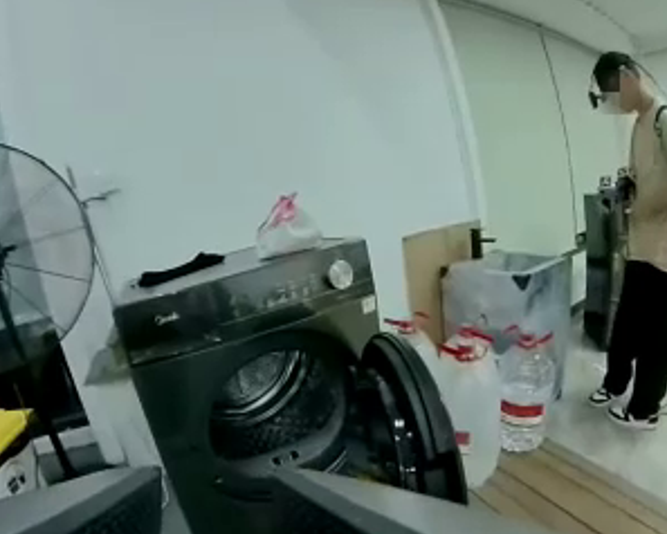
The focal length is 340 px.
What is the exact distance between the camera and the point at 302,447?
0.84 metres

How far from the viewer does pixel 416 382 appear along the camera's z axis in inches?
18.87

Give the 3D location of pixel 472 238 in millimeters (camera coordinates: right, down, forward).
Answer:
(808, -166, 2041)

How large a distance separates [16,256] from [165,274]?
2.202 feet

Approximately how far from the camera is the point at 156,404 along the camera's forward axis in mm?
602

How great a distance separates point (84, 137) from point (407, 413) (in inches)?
56.58

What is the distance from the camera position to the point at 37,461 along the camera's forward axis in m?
0.66

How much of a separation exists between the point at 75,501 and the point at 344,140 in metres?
1.75

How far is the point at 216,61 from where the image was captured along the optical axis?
1344mm

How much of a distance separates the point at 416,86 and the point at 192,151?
1331 millimetres

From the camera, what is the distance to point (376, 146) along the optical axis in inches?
69.52

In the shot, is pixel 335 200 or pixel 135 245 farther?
pixel 335 200

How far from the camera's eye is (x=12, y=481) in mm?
539

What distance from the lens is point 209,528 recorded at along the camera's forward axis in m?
0.69

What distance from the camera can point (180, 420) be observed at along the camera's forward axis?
0.63m

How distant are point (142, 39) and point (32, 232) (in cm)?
95.8

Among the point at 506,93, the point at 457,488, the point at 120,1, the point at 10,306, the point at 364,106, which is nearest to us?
the point at 457,488

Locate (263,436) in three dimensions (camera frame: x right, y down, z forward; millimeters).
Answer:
(-166, 454, 833)

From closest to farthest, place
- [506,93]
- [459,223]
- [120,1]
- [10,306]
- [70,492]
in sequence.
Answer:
1. [70,492]
2. [10,306]
3. [120,1]
4. [459,223]
5. [506,93]

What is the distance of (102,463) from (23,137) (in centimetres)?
150.8

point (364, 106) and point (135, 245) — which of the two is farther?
point (364, 106)

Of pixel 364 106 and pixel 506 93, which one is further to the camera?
pixel 506 93

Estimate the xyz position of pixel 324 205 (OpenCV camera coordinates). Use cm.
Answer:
(-3.6, -28.8, 162.1)
